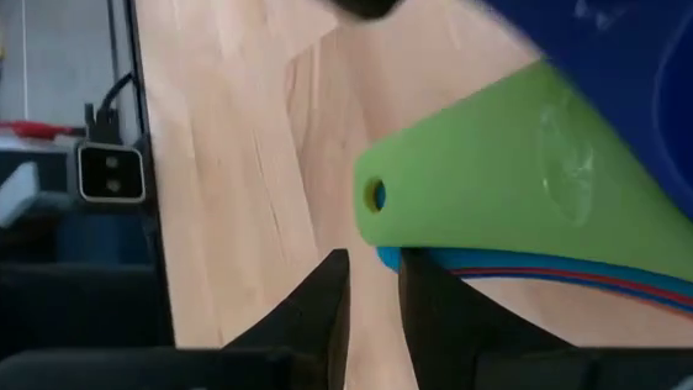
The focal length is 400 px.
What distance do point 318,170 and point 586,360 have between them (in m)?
0.175

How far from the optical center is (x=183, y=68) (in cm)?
29.2

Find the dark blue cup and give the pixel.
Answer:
[664, 45]

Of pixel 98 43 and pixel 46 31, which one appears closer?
pixel 98 43

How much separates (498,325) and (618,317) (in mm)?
92

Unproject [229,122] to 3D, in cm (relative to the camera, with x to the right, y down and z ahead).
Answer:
(-7.5, -4.7, 25.6)

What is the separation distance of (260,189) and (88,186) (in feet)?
0.442

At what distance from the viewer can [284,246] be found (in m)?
0.222

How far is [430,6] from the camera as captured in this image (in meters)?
0.174

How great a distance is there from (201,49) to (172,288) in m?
0.172

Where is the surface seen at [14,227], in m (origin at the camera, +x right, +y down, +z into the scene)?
(-0.920, 0.091, 1.076)

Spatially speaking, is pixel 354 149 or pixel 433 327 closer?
pixel 433 327

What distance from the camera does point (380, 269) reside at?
184mm

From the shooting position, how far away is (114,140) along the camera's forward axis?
304 mm

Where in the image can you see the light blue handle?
(389,257)

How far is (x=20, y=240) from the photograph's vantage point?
1.128 metres

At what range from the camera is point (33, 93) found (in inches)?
121.92

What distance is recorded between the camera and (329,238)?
0.203 metres
